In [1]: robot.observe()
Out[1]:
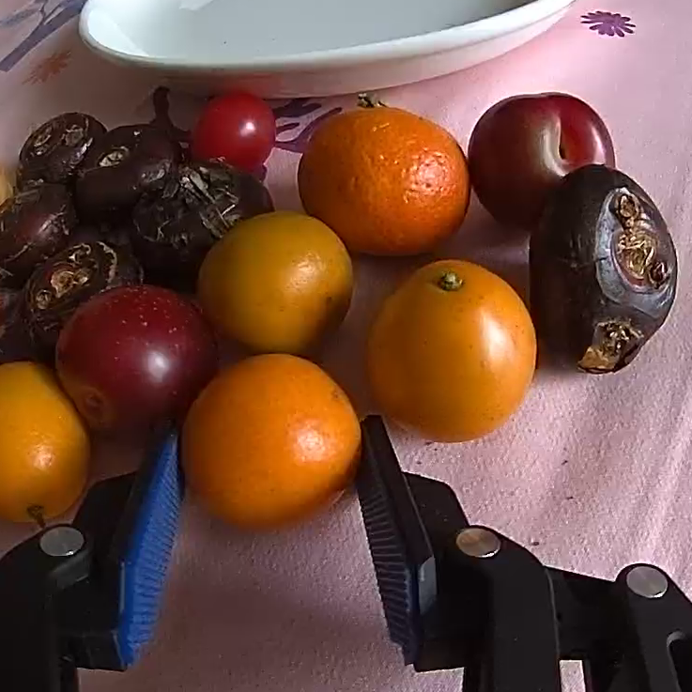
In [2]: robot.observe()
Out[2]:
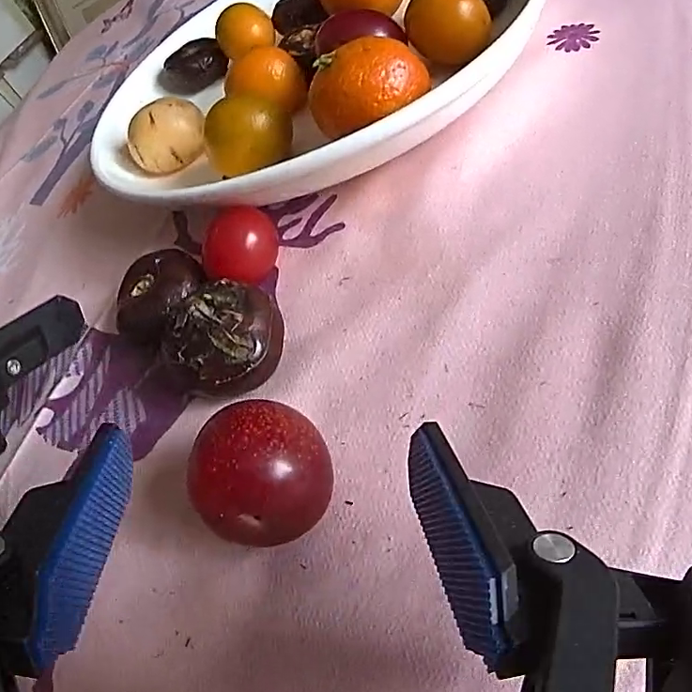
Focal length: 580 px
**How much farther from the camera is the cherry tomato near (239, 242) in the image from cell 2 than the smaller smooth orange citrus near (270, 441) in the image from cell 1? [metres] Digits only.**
0.104

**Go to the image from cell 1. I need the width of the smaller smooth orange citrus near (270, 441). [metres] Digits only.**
0.035

